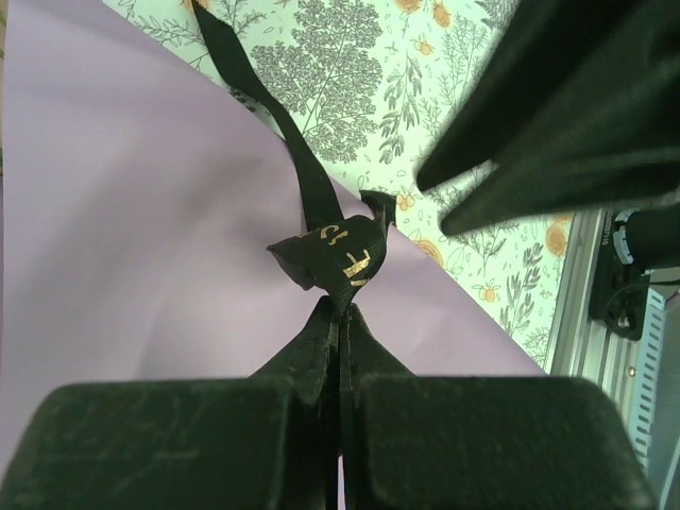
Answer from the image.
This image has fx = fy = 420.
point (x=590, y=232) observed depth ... 0.42 metres
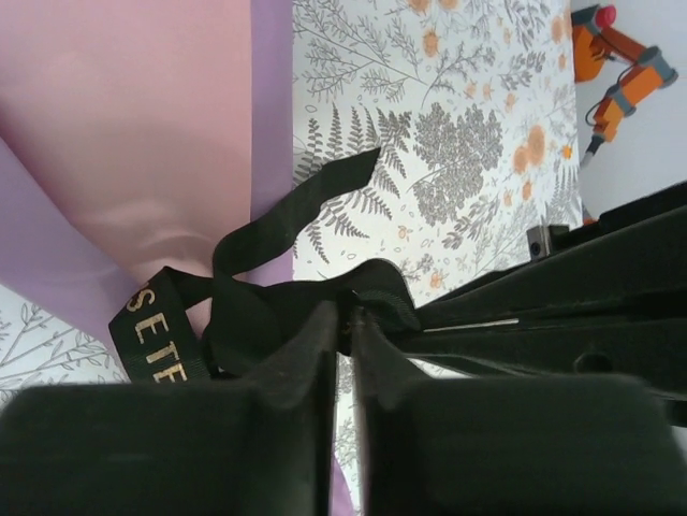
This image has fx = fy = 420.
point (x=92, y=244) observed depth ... 0.17 metres
